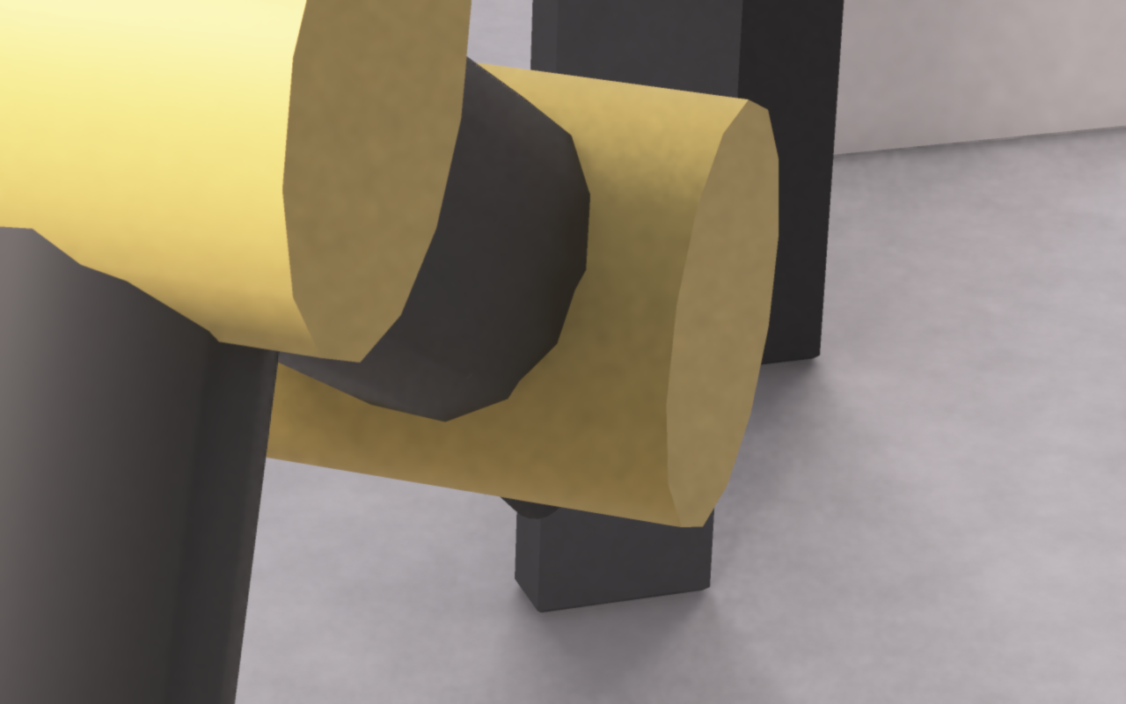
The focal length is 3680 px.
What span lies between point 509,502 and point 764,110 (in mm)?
180

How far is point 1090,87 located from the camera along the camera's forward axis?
347.0 cm

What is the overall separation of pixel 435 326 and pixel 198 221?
0.153 meters

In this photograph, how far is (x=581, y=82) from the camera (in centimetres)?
92.3

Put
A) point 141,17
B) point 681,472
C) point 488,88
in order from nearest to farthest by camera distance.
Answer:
point 141,17 < point 488,88 < point 681,472

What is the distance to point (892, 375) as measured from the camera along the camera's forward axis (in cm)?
297.0

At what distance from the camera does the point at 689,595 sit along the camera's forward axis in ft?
8.579

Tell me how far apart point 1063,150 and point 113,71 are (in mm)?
2820

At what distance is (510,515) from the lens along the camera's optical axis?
2.720 meters

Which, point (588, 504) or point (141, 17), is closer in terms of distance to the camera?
point (141, 17)

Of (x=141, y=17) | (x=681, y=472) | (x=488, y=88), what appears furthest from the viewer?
(x=681, y=472)

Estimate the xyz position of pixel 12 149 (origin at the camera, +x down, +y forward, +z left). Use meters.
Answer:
(-0.038, 0.690, 0.103)

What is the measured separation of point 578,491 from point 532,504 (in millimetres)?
158

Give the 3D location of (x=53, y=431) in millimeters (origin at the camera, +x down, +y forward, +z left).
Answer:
(15, 705, 98)

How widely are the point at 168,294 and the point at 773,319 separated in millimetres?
2271

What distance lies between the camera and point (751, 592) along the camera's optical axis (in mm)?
2622

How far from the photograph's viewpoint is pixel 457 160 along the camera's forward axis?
2.644 ft

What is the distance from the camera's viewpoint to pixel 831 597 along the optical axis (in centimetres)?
261.8

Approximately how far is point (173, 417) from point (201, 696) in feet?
0.194

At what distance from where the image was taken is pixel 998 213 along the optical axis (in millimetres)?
3296

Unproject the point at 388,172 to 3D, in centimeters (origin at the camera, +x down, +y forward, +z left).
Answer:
(-3.6, 73.6, 3.5)
